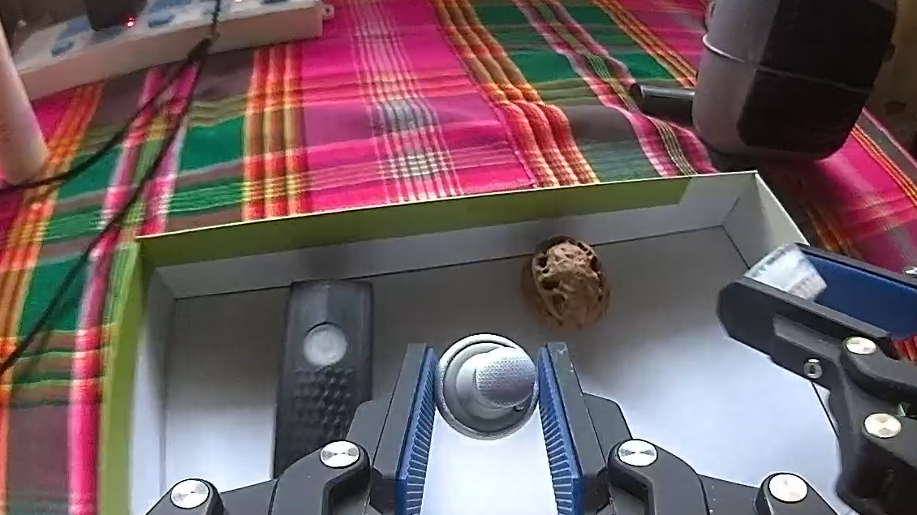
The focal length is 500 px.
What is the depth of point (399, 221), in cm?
16.1
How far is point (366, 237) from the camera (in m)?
0.162
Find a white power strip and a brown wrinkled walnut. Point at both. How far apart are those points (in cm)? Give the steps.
White power strip: pixel (280, 6), depth ≈ 27.4 cm
Brown wrinkled walnut: pixel (564, 281), depth ≈ 15.6 cm
Offset in the image plane ≈ 22.0 cm
Depth offset = 27.4 - 15.6 = 11.8 cm
Straight-line distance = √(offset in the image plane² + depth offset²) = √(22.0² + 11.8²) = 25.0 cm
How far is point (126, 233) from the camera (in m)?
0.177
